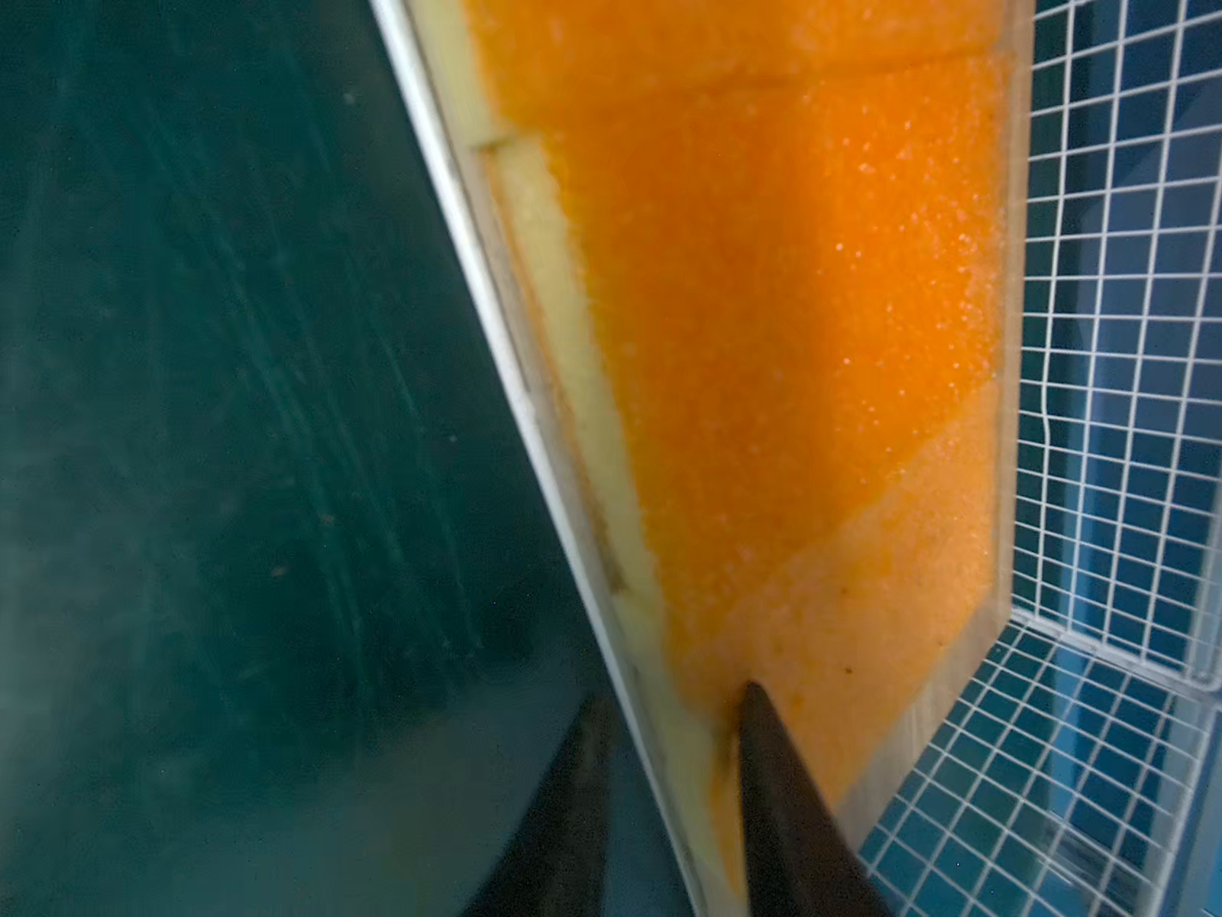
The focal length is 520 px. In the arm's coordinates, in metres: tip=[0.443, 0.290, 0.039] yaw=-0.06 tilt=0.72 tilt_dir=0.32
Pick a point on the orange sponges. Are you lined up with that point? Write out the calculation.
Orange sponges: pixel (785, 318)
Where the gripper would land, going straight down: (660, 716)
Error right in the picture ≈ 0.024 m
Error up in the picture ≈ 0.067 m
Picture right, in the arm's axes = (cos(yaw), sin(yaw)) = (cos(-0.06), sin(-0.06)) = (0.998, -0.060)
Picture up, in the arm's axes = (-sin(yaw), cos(yaw)) = (0.060, 0.998)
Move = error right · picture right + error up · picture up = 0.024 · (0.998, -0.060) + 0.067 · (0.060, 0.998) = (0.028, 0.065) m
Goal = tip + move = (0.443, 0.290) + (0.028, 0.065) = (0.471, 0.355) m
Length of the move = √(0.028² + 0.065²) = 0.071 m
Lined up (within 0.02 m)? 0.071 ≥ 0.02, so no
